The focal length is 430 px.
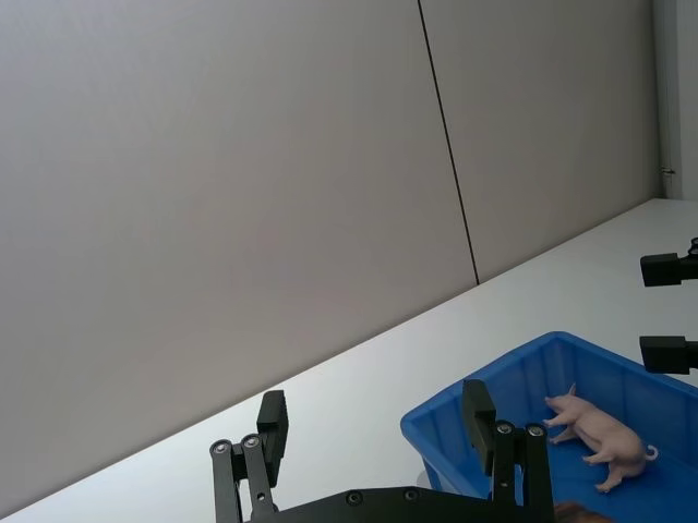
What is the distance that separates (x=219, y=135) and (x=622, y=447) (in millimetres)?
480

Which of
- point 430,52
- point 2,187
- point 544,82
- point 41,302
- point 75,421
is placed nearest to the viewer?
point 2,187

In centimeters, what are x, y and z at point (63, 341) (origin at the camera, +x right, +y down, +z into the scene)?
(-31.5, 9.5, 46.7)

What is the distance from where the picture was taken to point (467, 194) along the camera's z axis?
0.637 metres

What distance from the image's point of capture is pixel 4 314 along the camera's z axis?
44.1 cm

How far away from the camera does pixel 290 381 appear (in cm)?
56.6

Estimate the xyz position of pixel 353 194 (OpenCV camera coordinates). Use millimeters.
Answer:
(4, -80, 569)

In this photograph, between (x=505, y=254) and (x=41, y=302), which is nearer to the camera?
(x=41, y=302)

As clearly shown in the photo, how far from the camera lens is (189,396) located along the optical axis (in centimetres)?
53.3

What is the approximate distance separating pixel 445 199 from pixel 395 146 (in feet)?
0.365

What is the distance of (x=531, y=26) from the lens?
2.038 feet

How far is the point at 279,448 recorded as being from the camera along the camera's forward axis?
16.5 centimetres

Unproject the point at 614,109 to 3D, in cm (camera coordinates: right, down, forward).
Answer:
(43.9, -24.3, 71.0)

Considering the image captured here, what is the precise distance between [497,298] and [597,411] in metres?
0.281

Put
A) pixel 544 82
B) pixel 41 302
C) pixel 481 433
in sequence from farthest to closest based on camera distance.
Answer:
1. pixel 544 82
2. pixel 41 302
3. pixel 481 433

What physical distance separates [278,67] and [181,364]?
1.233 feet

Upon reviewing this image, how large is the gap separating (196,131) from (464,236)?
0.398 metres

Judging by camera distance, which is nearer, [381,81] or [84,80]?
[84,80]

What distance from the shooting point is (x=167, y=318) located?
50.6 centimetres

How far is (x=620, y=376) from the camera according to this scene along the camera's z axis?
0.332 metres

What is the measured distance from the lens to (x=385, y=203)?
589mm

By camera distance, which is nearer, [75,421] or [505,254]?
[75,421]

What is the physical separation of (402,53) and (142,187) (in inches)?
14.29
